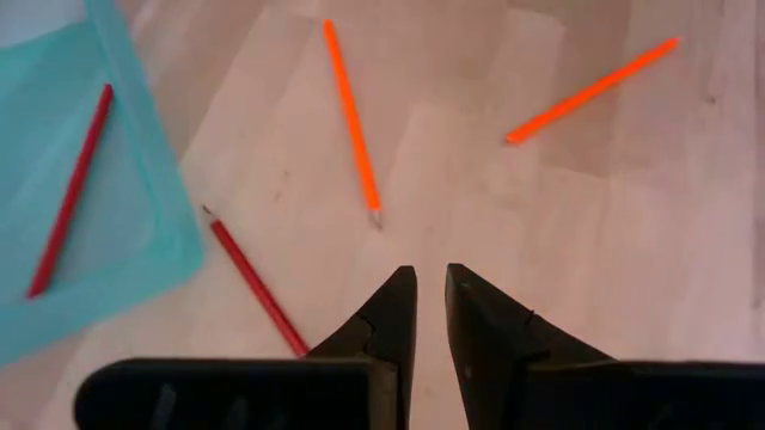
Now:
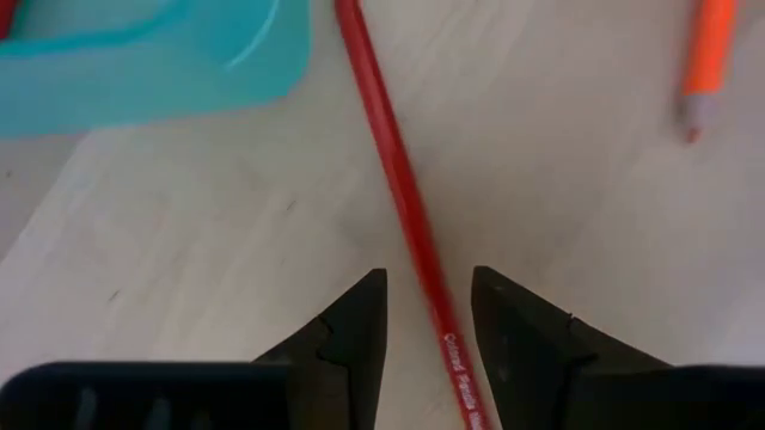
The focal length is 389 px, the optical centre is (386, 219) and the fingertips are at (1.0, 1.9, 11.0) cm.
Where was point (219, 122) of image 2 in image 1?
[160, 297]
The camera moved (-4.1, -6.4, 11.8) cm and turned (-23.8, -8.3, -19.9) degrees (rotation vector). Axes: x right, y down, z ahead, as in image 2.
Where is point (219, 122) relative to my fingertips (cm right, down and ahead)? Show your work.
In image 1: (160, 297)
Lens distortion: small
Without the rotation = (160, 297) rotated by (23.8, 8.3, 19.9) degrees = (237, 65)
Shift in y = 65 − 122 = -57 px
Pixels from centre = 65 − 219 = -154 px
Depth = (focal length × move down − pixels from centre × move ahead) / shift = (389 × (-6.4) − (-154) × 11.8) / (-57) = (-2489.6 − (-1817.2)) / (-57) = -672.4 / (-57) = 11.8 cm
Right of the camera = (x − centre x) × depth / focal length = (219 − 386) × 11.8 / 389 = -5.1 cm
Down from the camera = (y − centre y) × depth / focal length = (122 − 219) × 11.8 / 389 = -2.9 cm
From the fingertips = (right, down, depth) − fingertips = (-5.1, -2.9, 11.8) − (1.0, 1.9, 11.0) = (-6.1, -4.8, 0.8) cm
If I closed now, would that point be between the fingertips? no
